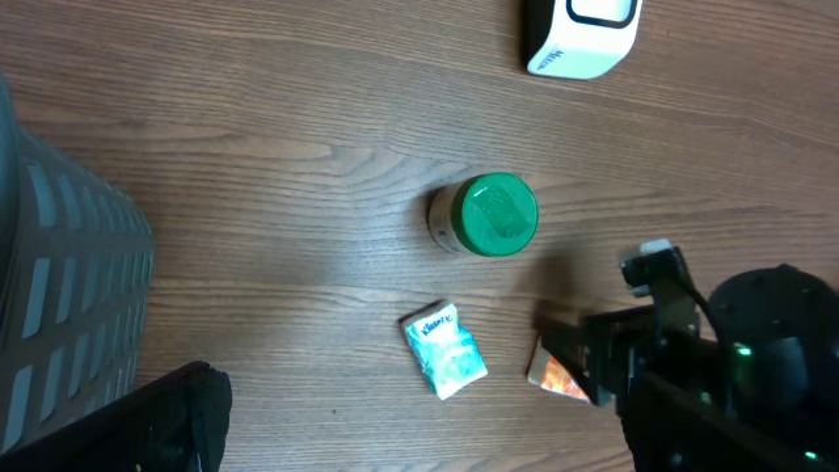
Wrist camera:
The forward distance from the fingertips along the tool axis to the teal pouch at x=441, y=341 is 8.7 inches.
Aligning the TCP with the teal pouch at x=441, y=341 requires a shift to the right.
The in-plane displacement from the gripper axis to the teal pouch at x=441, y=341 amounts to 0.7 inches to the right and 6.7 inches down.
